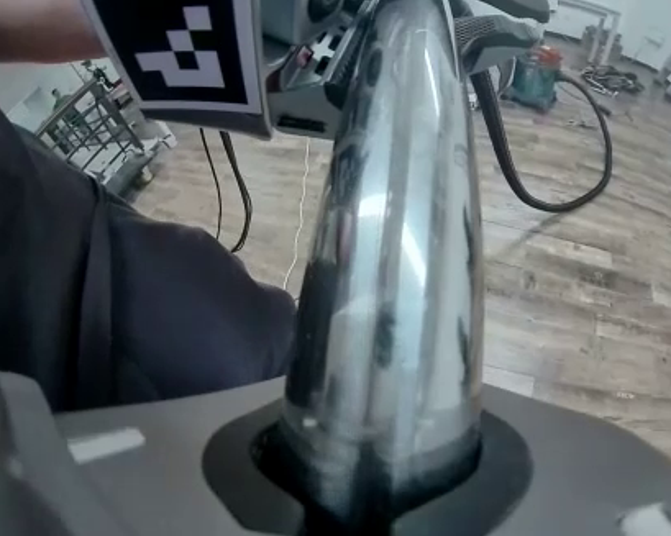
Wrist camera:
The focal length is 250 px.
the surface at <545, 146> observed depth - 100.5 cm
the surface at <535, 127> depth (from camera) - 108.8 cm
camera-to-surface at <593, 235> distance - 72.8 cm
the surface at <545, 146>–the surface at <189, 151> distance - 261.3 cm
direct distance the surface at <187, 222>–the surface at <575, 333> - 195.4 cm
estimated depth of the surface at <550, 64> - 88.3 cm
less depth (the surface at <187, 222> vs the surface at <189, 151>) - the surface at <187, 222>
